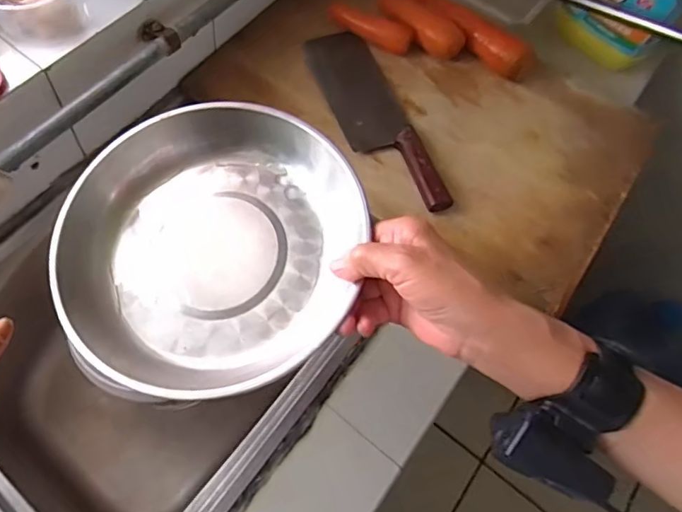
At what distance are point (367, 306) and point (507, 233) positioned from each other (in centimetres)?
33.3

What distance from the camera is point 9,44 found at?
509 millimetres

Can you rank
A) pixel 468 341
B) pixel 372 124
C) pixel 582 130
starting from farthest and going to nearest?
pixel 582 130 > pixel 372 124 > pixel 468 341

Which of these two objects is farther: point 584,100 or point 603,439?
point 584,100

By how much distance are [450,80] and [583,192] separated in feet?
0.76

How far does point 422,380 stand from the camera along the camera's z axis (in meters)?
0.61

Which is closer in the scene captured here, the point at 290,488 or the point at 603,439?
the point at 603,439

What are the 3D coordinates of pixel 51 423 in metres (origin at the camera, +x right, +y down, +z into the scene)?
(-0.390, 0.224, 0.679)

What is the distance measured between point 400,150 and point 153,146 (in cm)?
35.5

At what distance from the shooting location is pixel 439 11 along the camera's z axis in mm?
751

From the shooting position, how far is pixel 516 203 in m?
0.69

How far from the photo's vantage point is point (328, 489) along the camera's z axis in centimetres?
57.4

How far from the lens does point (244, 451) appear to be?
55.4 cm

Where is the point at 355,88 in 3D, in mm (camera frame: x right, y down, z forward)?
(17, -232, 714)

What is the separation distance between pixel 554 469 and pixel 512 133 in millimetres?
486

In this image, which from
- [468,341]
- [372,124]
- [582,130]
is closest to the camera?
[468,341]

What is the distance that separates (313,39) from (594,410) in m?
0.59

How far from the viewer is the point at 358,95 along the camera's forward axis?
70.8 cm

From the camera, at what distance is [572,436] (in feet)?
1.18

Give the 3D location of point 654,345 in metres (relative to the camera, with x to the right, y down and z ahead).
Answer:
(0.713, 0.196, 1.374)

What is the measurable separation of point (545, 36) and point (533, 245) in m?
0.44

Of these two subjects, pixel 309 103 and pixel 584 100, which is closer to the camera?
pixel 309 103

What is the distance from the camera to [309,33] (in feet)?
2.42
